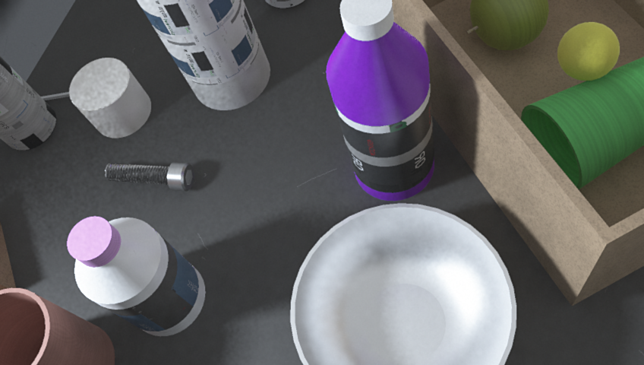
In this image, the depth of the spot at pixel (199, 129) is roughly 59 centimetres.
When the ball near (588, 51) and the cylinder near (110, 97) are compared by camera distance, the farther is the cylinder.
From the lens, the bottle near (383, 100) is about 40 centimetres away.
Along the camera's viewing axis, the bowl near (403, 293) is 48 centimetres out.
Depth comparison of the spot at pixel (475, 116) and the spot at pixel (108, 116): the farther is the spot at pixel (108, 116).
